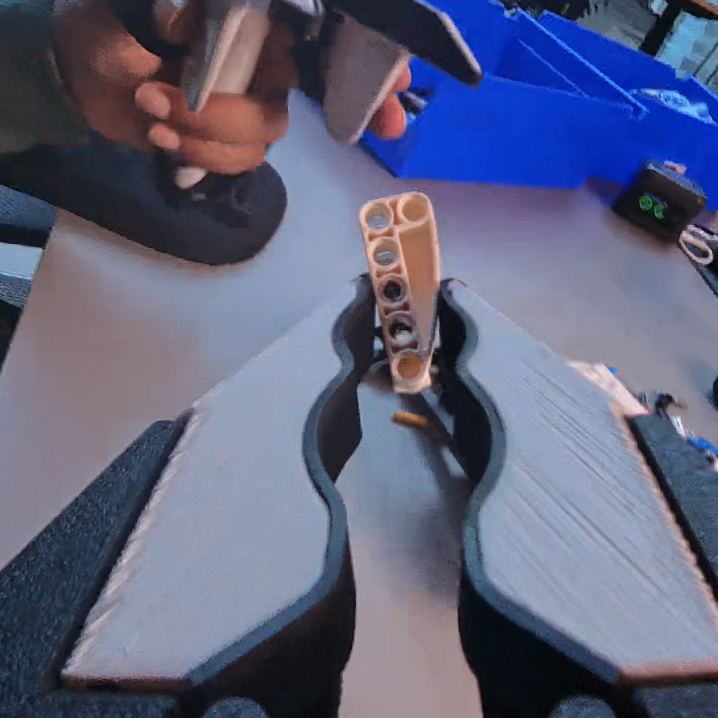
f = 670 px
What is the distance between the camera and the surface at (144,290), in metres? ~0.352 metres
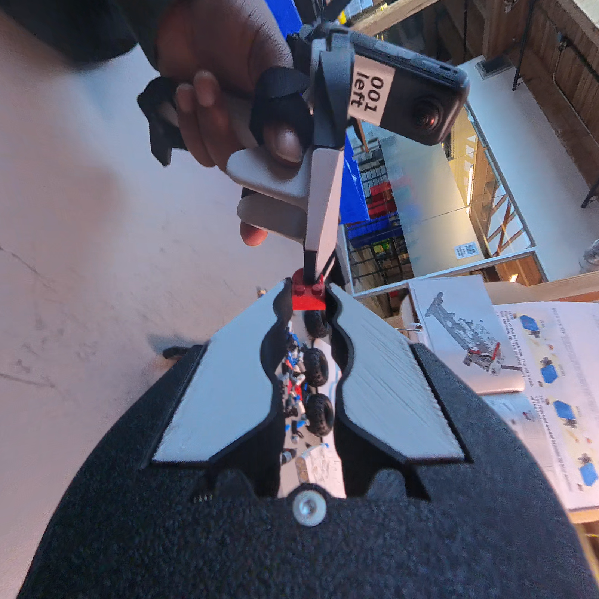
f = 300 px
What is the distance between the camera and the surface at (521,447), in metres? ~0.062 metres
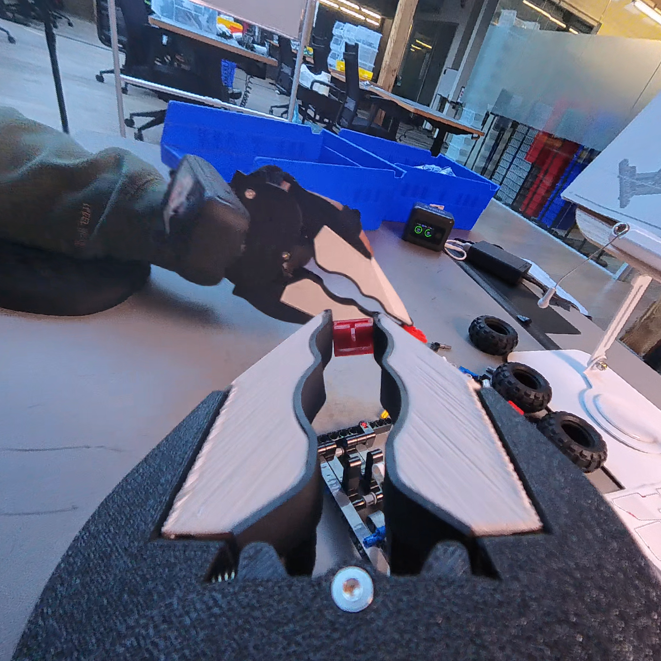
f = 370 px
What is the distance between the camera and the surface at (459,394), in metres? ~0.090 metres
